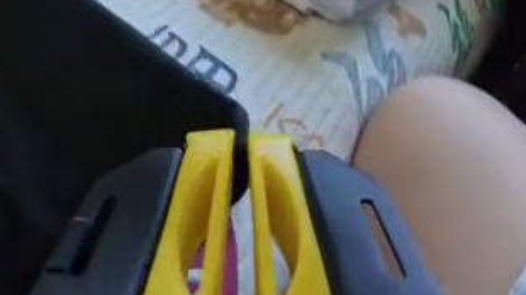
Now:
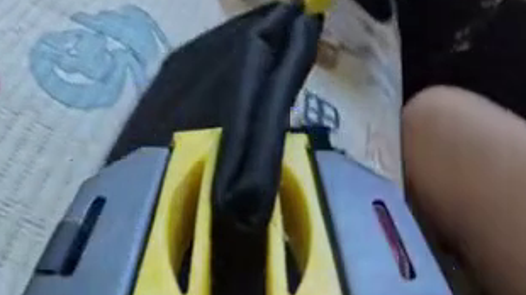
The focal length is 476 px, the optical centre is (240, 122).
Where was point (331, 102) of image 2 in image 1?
[236, 67]
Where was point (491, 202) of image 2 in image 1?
[429, 255]
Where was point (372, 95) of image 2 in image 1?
[322, 73]
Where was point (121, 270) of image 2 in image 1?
moved
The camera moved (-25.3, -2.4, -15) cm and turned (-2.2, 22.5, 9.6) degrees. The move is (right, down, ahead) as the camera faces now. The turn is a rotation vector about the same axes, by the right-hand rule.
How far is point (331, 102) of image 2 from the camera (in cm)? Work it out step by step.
Match in image 1: (236, 67)
Lens distortion: small
With the camera's turn undone = (236, 67) rotated by (2.2, -22.5, -9.6) degrees = (26, 61)
Shift in x = 26 - 331 = -305 px
Pixels from centre = 26 - 240 = -214 px
Depth = (focal length * move right - pixels from centre * move ahead) / shift = (476 * (-25.3) - (-214) * (-15)) / (-305) = (-12042.8 - 3210) / (-305) = -15252.8 / (-305) = 50.0 cm
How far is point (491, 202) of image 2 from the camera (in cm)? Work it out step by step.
Match in image 1: (429, 255)
Lens distortion: too large to triangulate
Depth by eye ≈ 46.3 cm
